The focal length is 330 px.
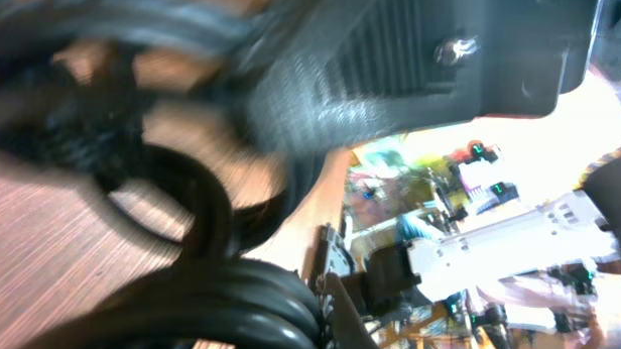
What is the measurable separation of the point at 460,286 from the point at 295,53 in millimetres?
402

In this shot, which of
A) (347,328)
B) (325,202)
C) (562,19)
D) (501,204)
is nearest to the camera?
(347,328)

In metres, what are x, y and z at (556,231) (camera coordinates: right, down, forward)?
(0.252, 0.058, 0.329)

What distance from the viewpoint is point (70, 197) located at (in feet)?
0.838

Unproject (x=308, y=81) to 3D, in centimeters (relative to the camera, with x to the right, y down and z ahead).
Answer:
(0.0, -1.8, 6.3)

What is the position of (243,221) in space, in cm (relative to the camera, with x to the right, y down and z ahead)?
(-2.1, 1.5, 10.3)

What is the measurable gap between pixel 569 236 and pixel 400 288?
0.183 metres

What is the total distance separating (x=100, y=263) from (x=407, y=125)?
26.8cm

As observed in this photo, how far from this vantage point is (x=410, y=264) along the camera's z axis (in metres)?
0.405

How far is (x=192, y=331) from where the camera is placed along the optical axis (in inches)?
2.47

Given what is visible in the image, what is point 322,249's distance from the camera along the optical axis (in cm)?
54.7

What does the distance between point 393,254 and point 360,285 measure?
0.214ft

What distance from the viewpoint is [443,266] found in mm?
383

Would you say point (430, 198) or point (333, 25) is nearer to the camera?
point (333, 25)

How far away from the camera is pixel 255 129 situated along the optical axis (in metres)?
0.061

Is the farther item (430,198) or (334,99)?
(430,198)

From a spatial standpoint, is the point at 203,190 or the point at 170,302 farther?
the point at 203,190

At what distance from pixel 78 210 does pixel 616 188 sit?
487 mm

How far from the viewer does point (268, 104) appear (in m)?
0.060

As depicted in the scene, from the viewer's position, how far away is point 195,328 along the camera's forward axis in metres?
0.063

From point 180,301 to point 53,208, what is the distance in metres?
0.242

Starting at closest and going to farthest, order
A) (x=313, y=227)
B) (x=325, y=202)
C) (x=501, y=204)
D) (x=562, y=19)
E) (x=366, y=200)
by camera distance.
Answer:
(x=562, y=19) → (x=313, y=227) → (x=325, y=202) → (x=501, y=204) → (x=366, y=200)

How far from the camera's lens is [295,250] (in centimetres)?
49.8
